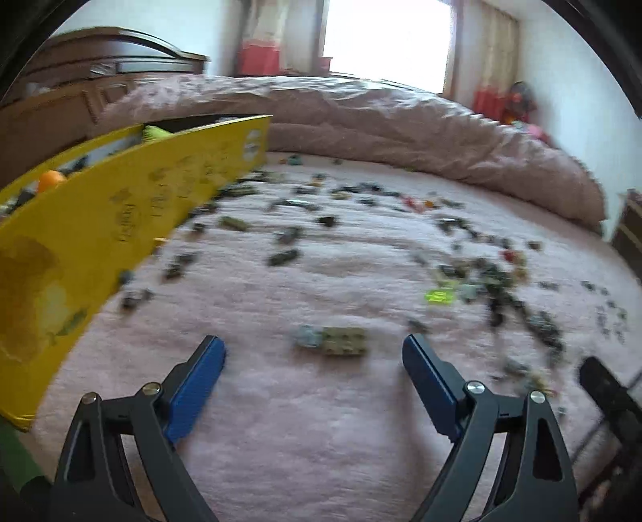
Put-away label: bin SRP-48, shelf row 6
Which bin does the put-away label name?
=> The label names bin SRP-48.
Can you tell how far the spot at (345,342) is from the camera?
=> 12.0 centimetres
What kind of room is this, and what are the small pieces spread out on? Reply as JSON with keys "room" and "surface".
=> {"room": "bedroom", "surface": "pale pink blanket on a bed"}
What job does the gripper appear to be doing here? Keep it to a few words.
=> Picking up scattered toy bricks
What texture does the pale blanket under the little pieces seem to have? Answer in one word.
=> Fuzzy
